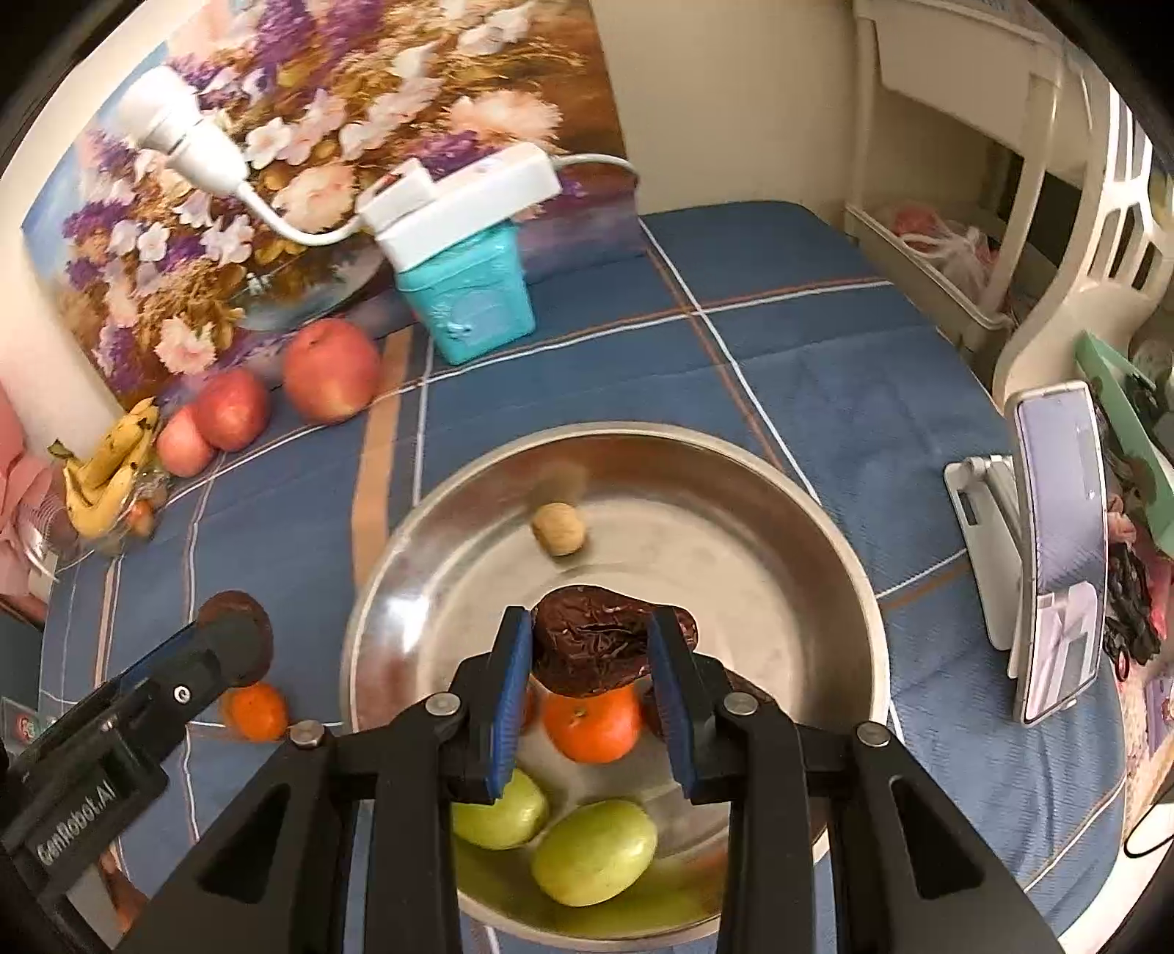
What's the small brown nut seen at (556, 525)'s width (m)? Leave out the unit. 0.022
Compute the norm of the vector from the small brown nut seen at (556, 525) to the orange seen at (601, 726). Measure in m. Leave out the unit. 0.093
